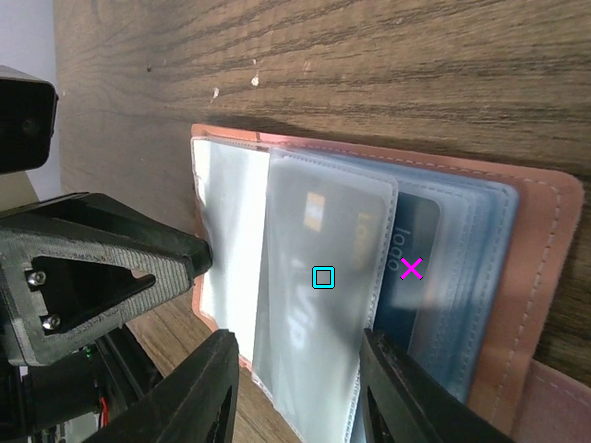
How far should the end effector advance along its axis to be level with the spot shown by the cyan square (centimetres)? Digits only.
1.9
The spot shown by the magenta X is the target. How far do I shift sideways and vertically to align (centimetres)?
right by 2.7 / up by 2.4
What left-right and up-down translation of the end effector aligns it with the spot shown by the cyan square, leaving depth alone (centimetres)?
right by 0.7 / up by 1.1
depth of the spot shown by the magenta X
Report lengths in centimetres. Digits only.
8.8
